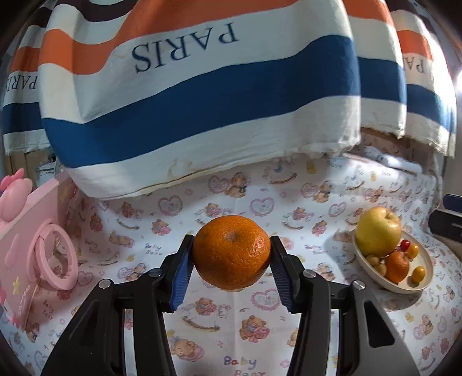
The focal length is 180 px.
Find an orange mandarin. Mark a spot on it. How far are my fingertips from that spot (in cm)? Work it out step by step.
Where the fingertips would meet: at (229, 239), depth ≈ 13.1 cm
Orange mandarin: at (232, 256), depth ≈ 9.0 cm
Ahead = object depth - fingertip depth = 9.0 - 13.1 = -4.1 cm
Right of the fingertips ≈ 0.1 cm
Down from the fingertips ≈ -0.1 cm
Distance = √(ahead² + right² + down²) = √((-4.1)² + 0.1² + (-0.1)²) = 4.1 cm
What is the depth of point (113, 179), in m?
0.160
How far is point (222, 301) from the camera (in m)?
0.177
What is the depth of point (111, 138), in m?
0.161
